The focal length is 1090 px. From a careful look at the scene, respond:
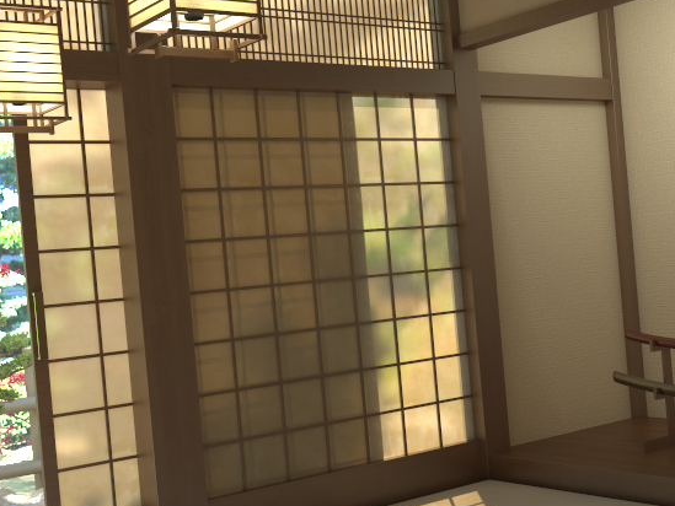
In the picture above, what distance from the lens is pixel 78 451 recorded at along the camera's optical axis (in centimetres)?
508

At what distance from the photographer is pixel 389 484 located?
19.3 feet

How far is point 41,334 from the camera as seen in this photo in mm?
4959

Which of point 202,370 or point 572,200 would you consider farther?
point 572,200

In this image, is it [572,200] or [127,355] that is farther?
[572,200]

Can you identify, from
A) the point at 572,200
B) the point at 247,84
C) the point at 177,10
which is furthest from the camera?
the point at 572,200

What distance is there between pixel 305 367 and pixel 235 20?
10.9 feet

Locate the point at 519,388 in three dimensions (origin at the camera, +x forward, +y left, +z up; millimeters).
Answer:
(6506, -1096, -819)

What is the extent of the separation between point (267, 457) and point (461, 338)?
1431 mm

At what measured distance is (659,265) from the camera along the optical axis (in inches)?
271

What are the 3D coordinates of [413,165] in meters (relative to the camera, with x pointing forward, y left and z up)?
(6.16, -0.43, 0.50)

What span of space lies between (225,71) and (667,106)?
295cm

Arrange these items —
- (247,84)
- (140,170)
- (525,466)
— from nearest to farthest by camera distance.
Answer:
(140,170)
(247,84)
(525,466)

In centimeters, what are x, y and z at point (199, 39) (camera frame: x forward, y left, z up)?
(544, 68, 105)

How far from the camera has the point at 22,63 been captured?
335 centimetres

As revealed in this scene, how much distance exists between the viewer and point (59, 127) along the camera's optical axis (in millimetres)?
5123

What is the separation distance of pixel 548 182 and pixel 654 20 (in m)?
1.24

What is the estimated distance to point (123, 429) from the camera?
521 cm

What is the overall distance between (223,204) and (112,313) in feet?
2.50

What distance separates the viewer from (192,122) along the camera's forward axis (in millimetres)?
5389

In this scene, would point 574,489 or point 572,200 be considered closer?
point 574,489

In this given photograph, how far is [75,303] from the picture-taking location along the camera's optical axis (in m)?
5.11

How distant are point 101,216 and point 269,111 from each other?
3.41ft
